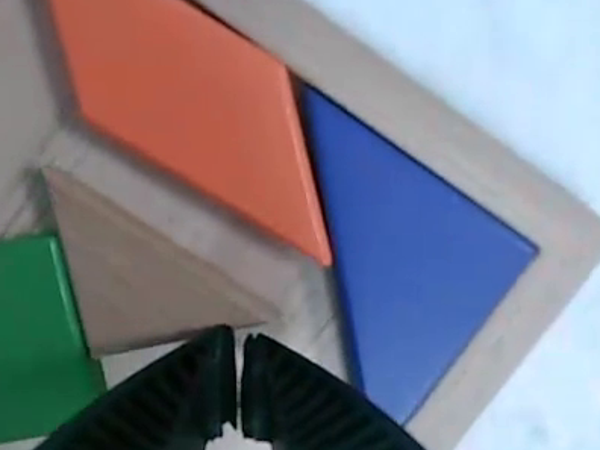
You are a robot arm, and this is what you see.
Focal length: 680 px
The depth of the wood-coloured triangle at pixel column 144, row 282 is 4.7 inches.
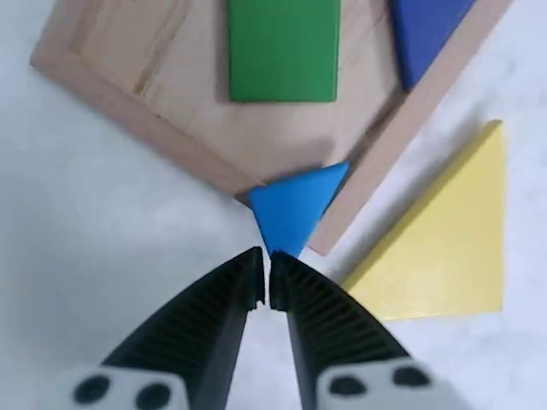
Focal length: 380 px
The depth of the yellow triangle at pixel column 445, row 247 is 5.3 inches.
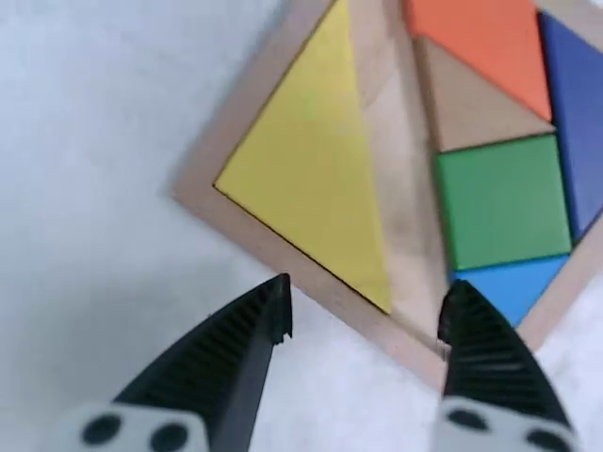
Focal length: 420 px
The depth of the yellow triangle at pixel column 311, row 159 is 5.6 inches.
